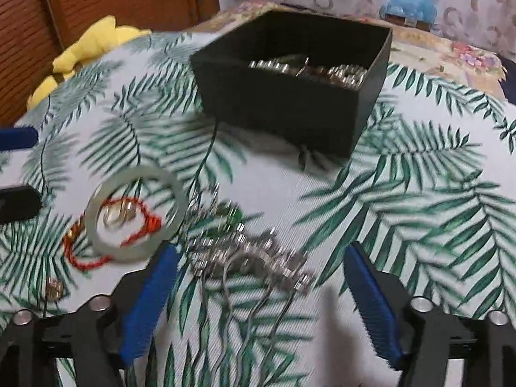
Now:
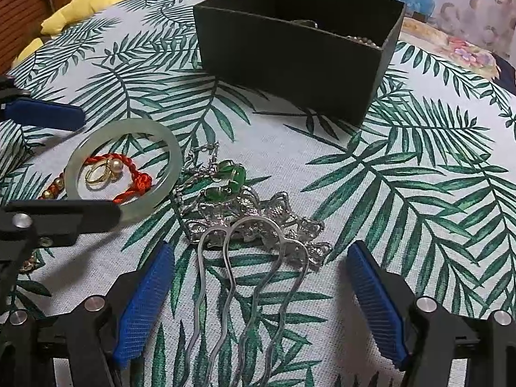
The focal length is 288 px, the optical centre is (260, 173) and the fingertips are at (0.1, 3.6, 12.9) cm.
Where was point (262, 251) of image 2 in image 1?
[256, 280]
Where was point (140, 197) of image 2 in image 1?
[151, 236]
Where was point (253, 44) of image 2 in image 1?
[244, 90]
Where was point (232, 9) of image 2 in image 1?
[225, 56]
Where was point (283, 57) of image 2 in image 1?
[271, 101]
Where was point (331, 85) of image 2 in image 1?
[317, 123]
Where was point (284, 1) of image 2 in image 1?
[276, 37]
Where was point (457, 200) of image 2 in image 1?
[445, 222]
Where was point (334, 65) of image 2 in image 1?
[317, 106]
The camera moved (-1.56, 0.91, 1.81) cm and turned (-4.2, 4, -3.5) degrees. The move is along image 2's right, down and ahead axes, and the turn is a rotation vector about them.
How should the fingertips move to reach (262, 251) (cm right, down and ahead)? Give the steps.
Same point in image 1: (256, 280)
Lens distortion: small
Without the rotation = (256, 280) rotated by (4.2, -4, 3.5) degrees = (230, 256)
Parallax in x = 230 − 262 = -32 px
Pixels from centre = 230 − 260 = -30 px
Depth = (focal length × move right − pixels from centre × move ahead) / parallax = (288 × (-1.56) − (-30) × 1.81) / (-32) = (-449.28 − (-54.3)) / (-32) = -394.98 / (-32) = 12.3 cm
Right of the camera = (x − centre x) × depth / focal length = (262 − 260) × 12.3 / 288 = 0.1 cm
Down from the camera = (y − centre y) × depth / focal length = (251 − 173) × 12.3 / 288 = 3.3 cm
From the fingertips = (right, down, depth) − fingertips = (0.1, 3.3, 12.3) − (0.1, 3.6, 12.9) = (0.0, -0.3, -0.6) cm
Between the fingers? yes
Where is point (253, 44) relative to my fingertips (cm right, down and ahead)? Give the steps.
Same point in image 1: (244, 90)
Lens distortion: small
Without the rotation = (244, 90) rotated by (4.2, -4, 3.5) degrees = (229, 65)
Parallax in x = 229 − 253 = -24 px
Pixels from centre = 229 − 260 = -31 px
Depth = (focal length × move right − pixels from centre × move ahead) / parallax = (288 × (-1.56) − (-31) × 1.81) / (-24) = (-449.28 − (-56.11)) / (-24) = -393.17 / (-24) = 16.4 cm
Right of the camera ≈ -0.4 cm
Down from the camera ≈ -8.0 cm
From the fingertips = (right, down, depth) − fingertips = (-0.4, -8.0, 16.4) − (0.1, 3.6, 12.9) = (-0.5, -11.6, 3.5) cm
Between the fingers? no
